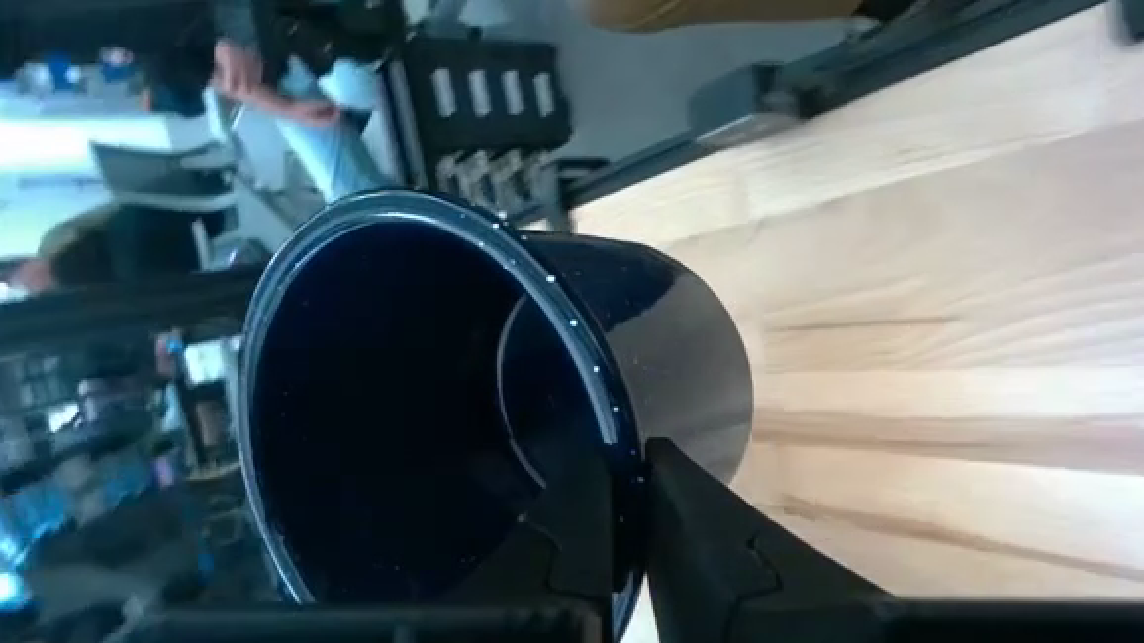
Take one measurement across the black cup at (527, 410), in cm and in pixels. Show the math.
Physical size ≈ 12.0 cm
Edges: (242, 386), (749, 430)
Size in pixels = √((749 - 242)² + (430 - 386)²) = 509 px
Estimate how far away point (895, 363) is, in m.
0.33
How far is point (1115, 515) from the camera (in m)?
0.27
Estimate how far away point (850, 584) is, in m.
0.06
